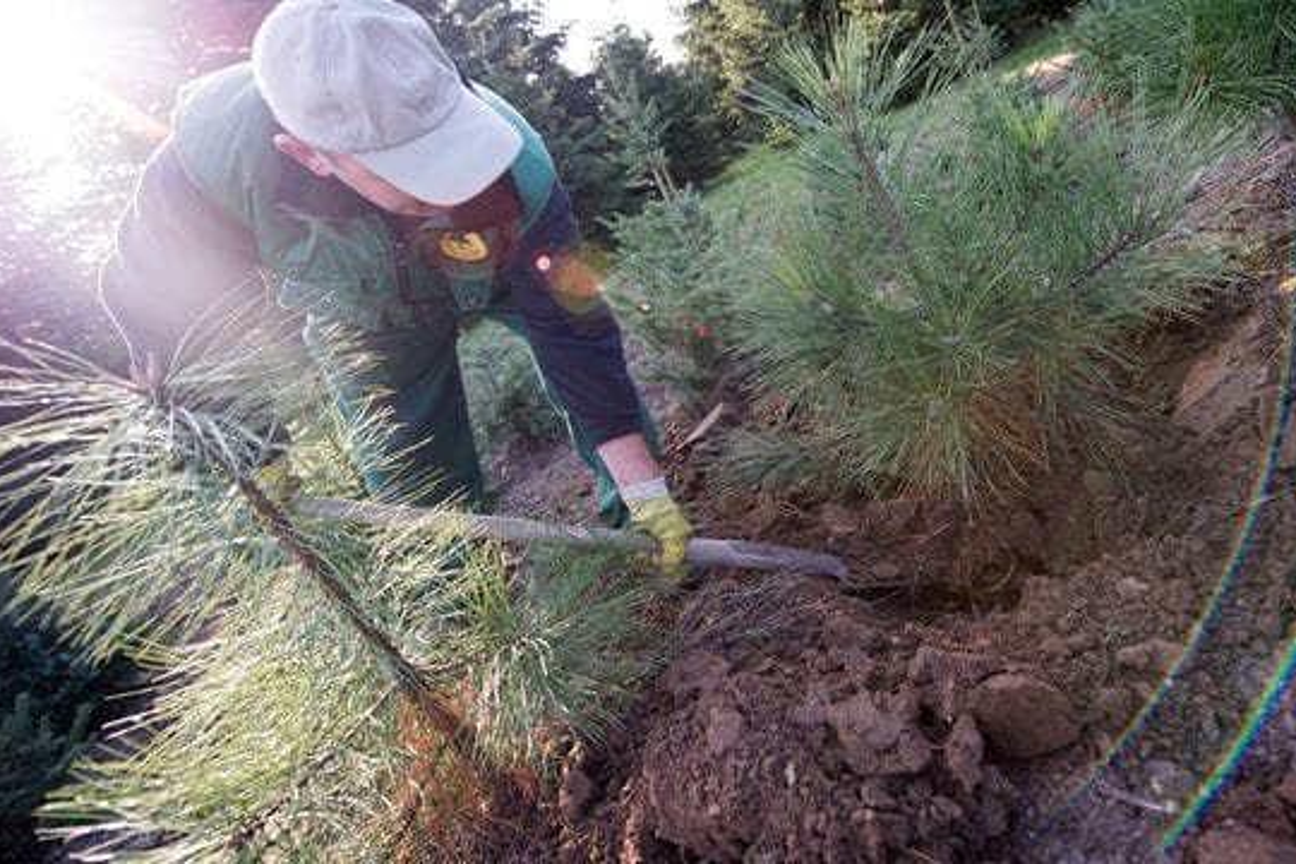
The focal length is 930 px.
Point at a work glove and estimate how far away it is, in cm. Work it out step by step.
Pixel: (661, 524)
Edge pixels: (642, 483), (682, 577)
Span in pixels = sqrt((682 - 642)**2 + (577 - 483)**2) = 102 px
Physical span ~ 16.0 cm
Depth = focal length * physical span / span in pixels = 930 * 16.0 / 102 = 145.9 cm
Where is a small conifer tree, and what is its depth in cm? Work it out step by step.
Pixel: (951, 274)
Edge pixels: (798, 481), (1071, 111)
Span in pixels = sqrt((1071 - 798)**2 + (481 - 111)**2) = 460 px
Physical span ~ 62.8 cm
Depth = focal length * physical span / span in pixels = 930 * 62.8 / 460 = 127.0 cm
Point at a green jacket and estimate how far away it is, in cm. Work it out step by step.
Pixel: (279, 226)
Edge pixels: (121, 226), (534, 222)
Span in pixels = sqrt((534 - 121)**2 + (226 - 222)**2) = 413 px
Physical span ~ 61.9 cm
Depth = focal length * physical span / span in pixels = 930 * 61.9 / 413 = 139.4 cm
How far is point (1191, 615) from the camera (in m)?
1.024
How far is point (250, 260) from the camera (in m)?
1.459
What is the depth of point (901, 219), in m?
1.226
